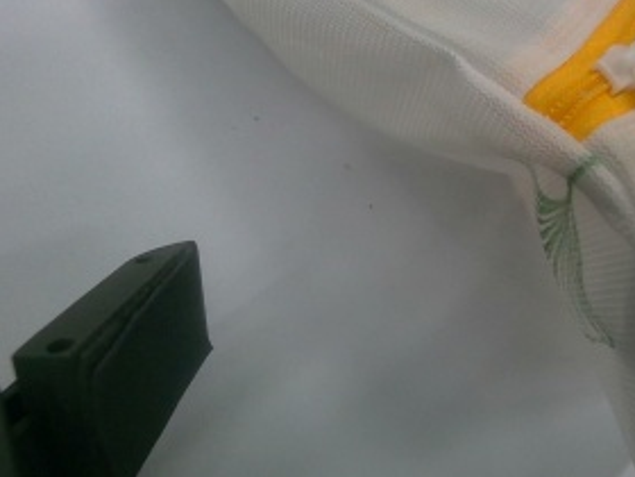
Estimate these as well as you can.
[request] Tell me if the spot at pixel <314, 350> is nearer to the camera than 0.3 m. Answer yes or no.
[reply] Yes.
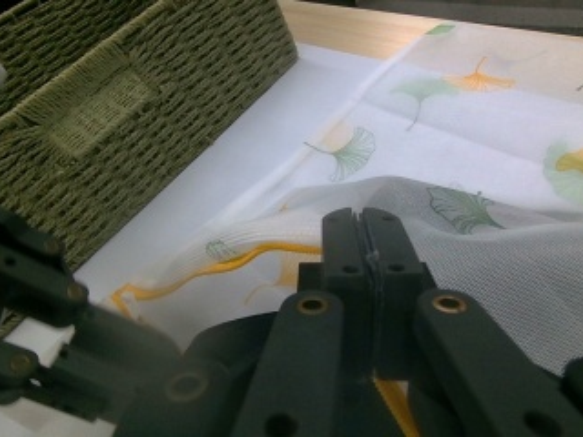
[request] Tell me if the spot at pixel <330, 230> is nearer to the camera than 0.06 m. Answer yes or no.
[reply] No.
